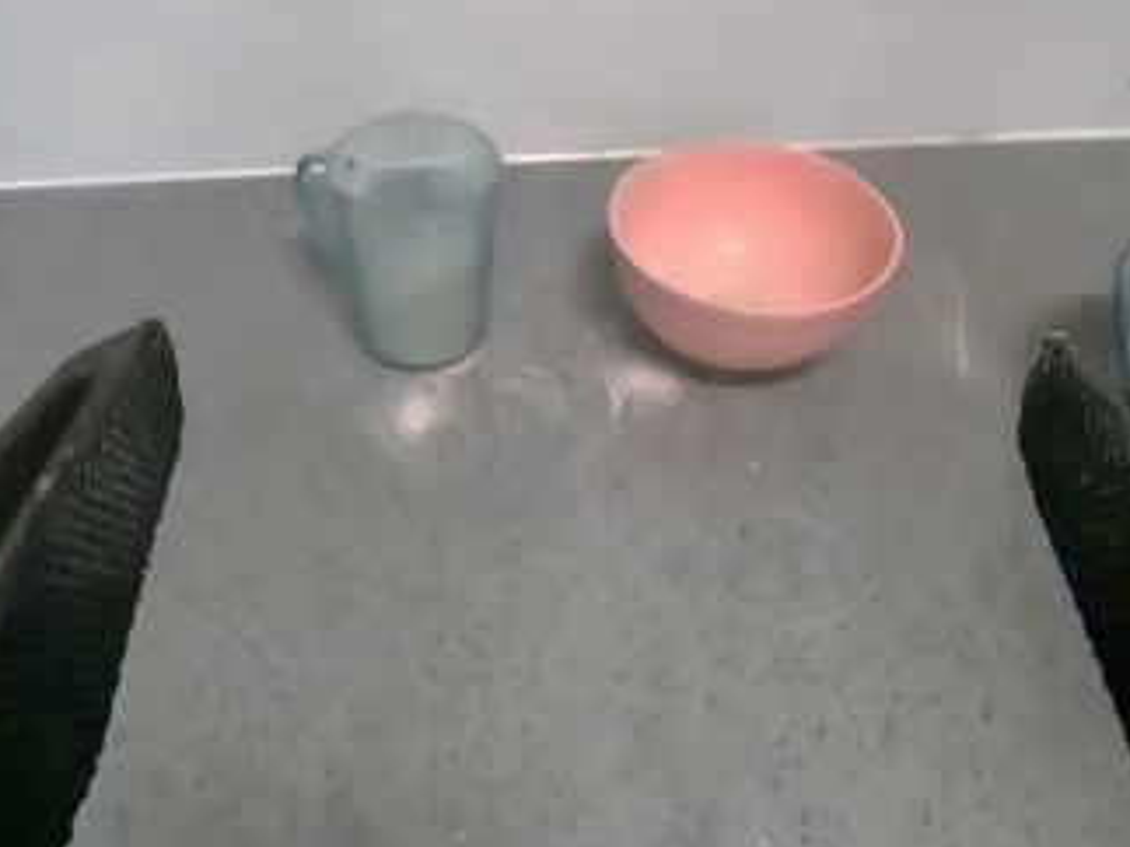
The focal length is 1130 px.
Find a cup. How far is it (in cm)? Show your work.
Pixel: (400, 187)
Endpoints: (383, 360), (401, 112)
Size in pixels = √((401 − 383)² + (360 − 112)²) = 249 px
Actual size ≈ 12.5 cm
Depth = focal length × actual size / size in pixels = 1130 × 12.5 / 249 = 56.7 cm
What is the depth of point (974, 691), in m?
0.462
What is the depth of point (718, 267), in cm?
62.7
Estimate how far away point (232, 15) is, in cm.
65.5
